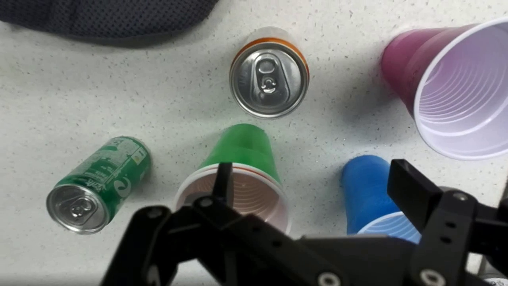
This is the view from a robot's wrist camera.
Confirm or deny: the green can at column 87, row 197 is wider than 1.1 inches. Return JSON.
=> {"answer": true}
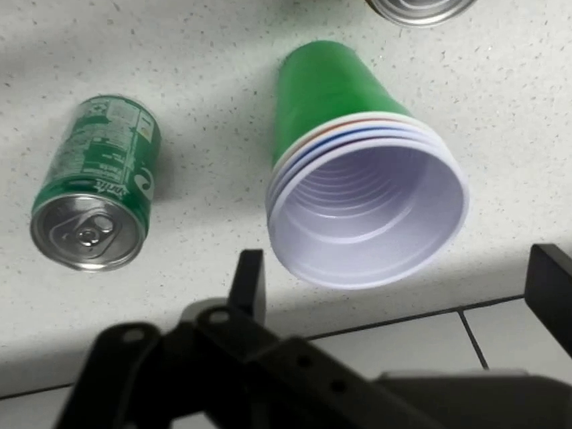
Confirm or deny: the small green can at column 93, row 200 is wider than 3 inches. Return JSON.
=> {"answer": false}
